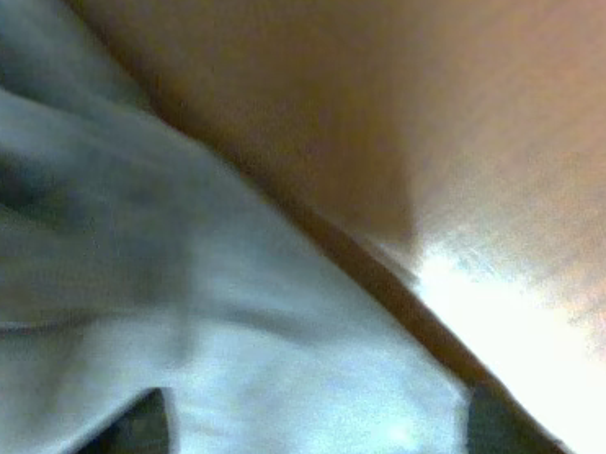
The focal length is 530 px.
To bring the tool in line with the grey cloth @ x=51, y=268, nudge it left.
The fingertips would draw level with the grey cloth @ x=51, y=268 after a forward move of 3.3 centimetres.
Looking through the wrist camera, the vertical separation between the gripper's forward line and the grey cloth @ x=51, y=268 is 1.5 centimetres up.
